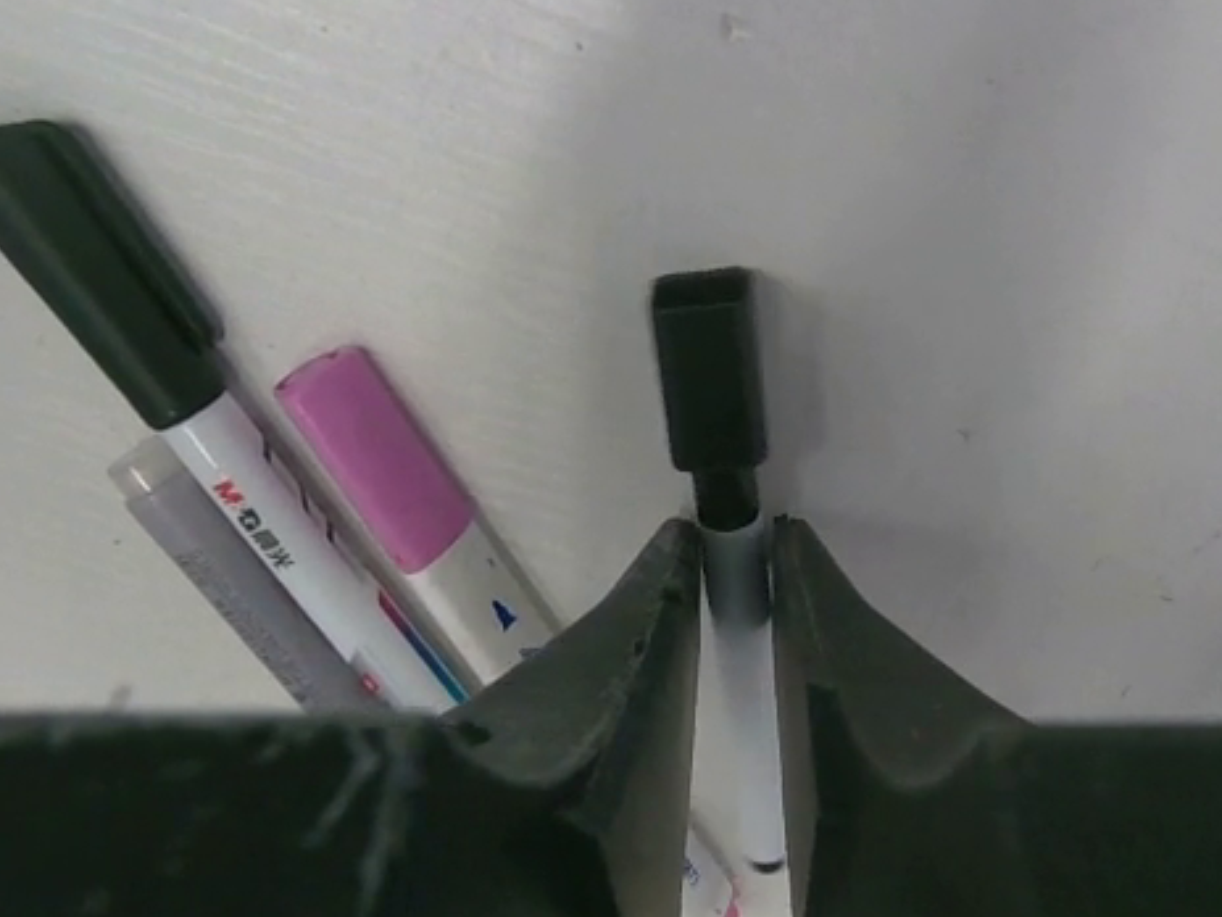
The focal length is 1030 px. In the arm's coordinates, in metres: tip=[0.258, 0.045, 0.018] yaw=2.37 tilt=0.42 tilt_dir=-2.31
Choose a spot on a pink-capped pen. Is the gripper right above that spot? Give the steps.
Pink-capped pen: pixel (375, 459)
Spot straight below the gripper: (736, 539)
Error right in the picture ≈ -0.049 m
Error up in the picture ≈ 0.016 m
Picture right, in the arm's axes = (cos(yaw), sin(yaw)) = (cos(2.37), sin(2.37)) = (-0.717, 0.697)
Picture up, in the arm's axes = (-sin(yaw), cos(yaw)) = (-0.697, -0.717)
Move = error right · picture right + error up · picture up = -0.049 · (-0.717, 0.697) + 0.016 · (-0.697, -0.717) = (0.024, -0.046) m
New position = tip + move = (0.258, 0.045) + (0.024, -0.046) = (0.282, -0.001) m
Distance to move = √(0.024² + (-0.046)²) = 0.052 m
Lined up (within 0.02 m)? 0.052 ≥ 0.02, so no
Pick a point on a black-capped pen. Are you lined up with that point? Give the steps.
Black-capped pen: pixel (72, 267)
Spot straight below the gripper: (736, 539)
Error right in the picture ≈ -0.081 m
Error up in the picture ≈ 0.044 m
Picture right, in the arm's axes = (cos(yaw), sin(yaw)) = (cos(2.37), sin(2.37)) = (-0.717, 0.697)
Picture up, in the arm's axes = (-sin(yaw), cos(yaw)) = (-0.697, -0.717)
Move = error right · picture right + error up · picture up = -0.081 · (-0.717, 0.697) + 0.044 · (-0.697, -0.717) = (0.027, -0.088) m
New position = tip + move = (0.258, 0.045) + (0.027, -0.088) = (0.285, -0.043) m
Distance to move = √(0.027² + (-0.088)²) = 0.092 m
Lined up (within 0.02 m)? 0.092 ≥ 0.02, so no
